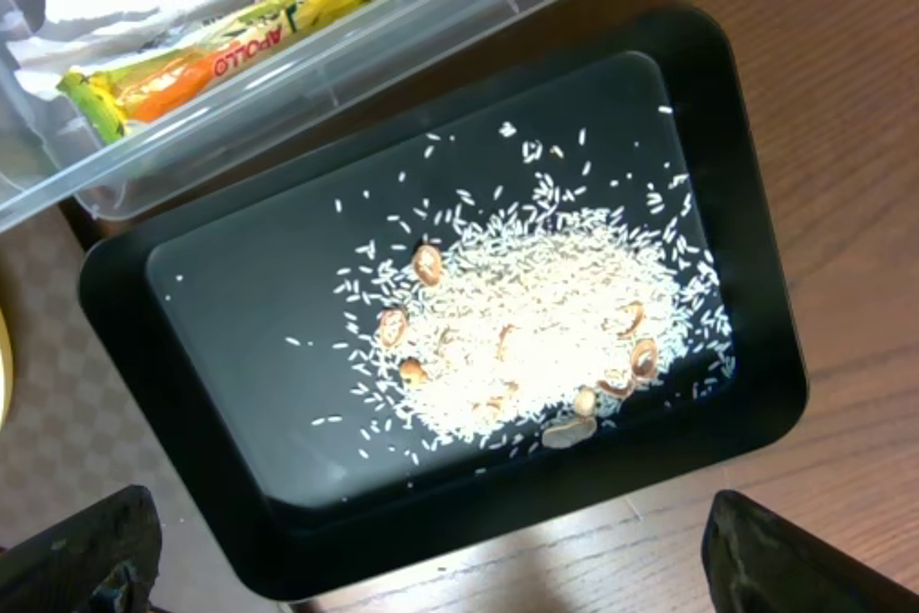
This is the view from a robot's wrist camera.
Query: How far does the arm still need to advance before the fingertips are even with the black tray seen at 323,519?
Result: 0.171m.
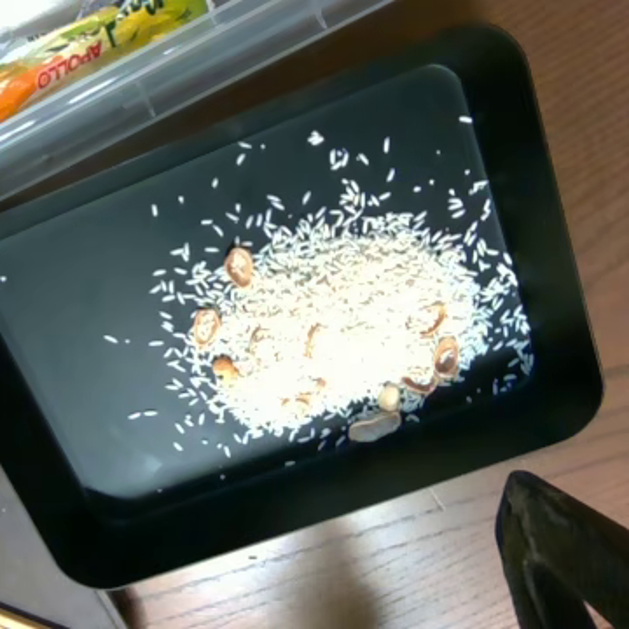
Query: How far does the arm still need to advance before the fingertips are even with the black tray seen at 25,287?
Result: 0.187m.
